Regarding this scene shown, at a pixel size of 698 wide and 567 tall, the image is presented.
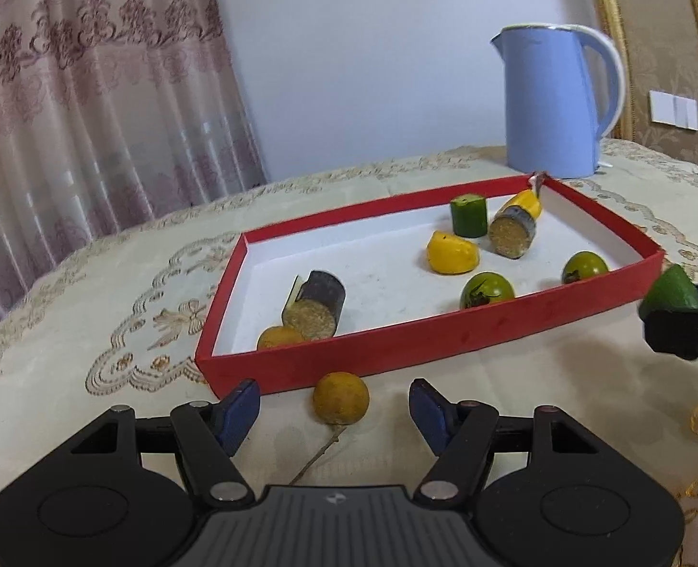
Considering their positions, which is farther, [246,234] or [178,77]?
[178,77]

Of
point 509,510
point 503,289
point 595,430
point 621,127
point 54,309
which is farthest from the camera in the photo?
point 621,127

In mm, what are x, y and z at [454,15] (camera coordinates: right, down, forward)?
(355, -888, 904)

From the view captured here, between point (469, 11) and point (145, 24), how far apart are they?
3.490 ft

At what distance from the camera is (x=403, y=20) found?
3.128 ft

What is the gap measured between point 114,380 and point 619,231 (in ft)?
1.369

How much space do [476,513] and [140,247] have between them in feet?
1.932

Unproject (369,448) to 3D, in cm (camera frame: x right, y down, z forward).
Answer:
(1.0, 7.5, 15.1)

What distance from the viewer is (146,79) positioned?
83.9 cm

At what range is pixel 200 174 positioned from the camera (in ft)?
3.765

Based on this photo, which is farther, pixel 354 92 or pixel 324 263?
pixel 354 92

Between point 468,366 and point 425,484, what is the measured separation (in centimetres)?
13.4

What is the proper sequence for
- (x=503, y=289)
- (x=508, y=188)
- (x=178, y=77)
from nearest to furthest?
(x=503, y=289) → (x=508, y=188) → (x=178, y=77)

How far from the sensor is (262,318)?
0.851ft

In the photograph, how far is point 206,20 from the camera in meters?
1.020

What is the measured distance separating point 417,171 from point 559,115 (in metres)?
0.246

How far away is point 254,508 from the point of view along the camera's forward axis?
0.052m

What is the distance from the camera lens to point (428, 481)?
0.061 metres

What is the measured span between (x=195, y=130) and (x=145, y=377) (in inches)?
44.43

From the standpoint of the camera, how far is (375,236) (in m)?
0.342

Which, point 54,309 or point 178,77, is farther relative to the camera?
point 178,77

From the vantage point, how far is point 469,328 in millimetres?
179

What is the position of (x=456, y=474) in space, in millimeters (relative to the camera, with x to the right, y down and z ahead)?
(22, 38, 63)
